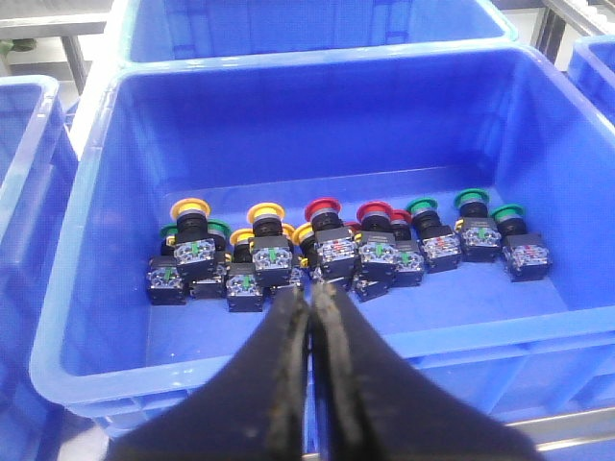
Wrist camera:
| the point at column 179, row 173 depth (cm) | 54 |
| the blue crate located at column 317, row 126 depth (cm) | 52 |
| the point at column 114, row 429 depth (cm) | 28 |
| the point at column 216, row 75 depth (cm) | 46 |
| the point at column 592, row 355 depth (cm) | 30 |
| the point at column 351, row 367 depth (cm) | 7 |
